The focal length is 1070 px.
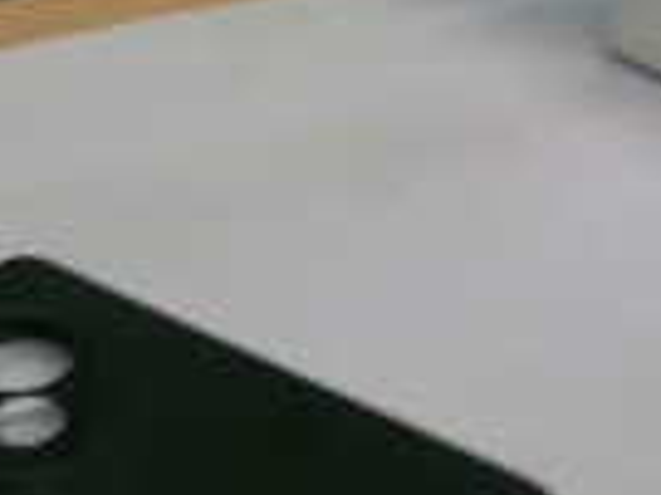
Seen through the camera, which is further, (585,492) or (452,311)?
(452,311)

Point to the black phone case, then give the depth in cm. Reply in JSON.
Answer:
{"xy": [208, 477], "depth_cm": 24.0}

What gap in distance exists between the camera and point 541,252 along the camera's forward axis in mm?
360

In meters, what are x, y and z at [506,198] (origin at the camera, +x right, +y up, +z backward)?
(0.057, 0.016, -0.385)

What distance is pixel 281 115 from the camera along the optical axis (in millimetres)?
415

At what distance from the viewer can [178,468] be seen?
24.1cm

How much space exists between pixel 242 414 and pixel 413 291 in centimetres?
8.9

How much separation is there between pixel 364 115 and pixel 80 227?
13.5cm

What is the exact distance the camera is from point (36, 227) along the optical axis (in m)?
0.329

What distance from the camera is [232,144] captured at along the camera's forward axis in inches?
15.38

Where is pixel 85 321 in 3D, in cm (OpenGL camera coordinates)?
(-6.5, -2.0, -27.8)

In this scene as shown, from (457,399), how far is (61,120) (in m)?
0.187

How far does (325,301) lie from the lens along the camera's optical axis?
320 mm

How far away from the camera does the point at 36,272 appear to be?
0.293 meters

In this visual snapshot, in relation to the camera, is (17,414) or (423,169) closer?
(17,414)

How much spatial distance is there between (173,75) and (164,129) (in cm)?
4.8

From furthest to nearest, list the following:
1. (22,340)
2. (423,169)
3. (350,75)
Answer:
(350,75), (423,169), (22,340)

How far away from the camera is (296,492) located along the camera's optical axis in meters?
0.241
